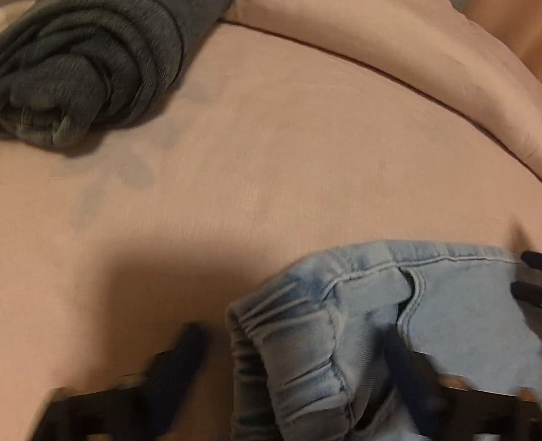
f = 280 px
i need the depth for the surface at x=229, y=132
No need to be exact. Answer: 16 centimetres
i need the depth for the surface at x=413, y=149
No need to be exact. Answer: 20 centimetres
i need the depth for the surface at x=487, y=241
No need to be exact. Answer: 18 centimetres
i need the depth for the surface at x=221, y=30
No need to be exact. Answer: 23 centimetres
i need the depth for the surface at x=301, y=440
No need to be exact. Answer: 7 centimetres
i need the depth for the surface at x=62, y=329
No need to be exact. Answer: 9 centimetres
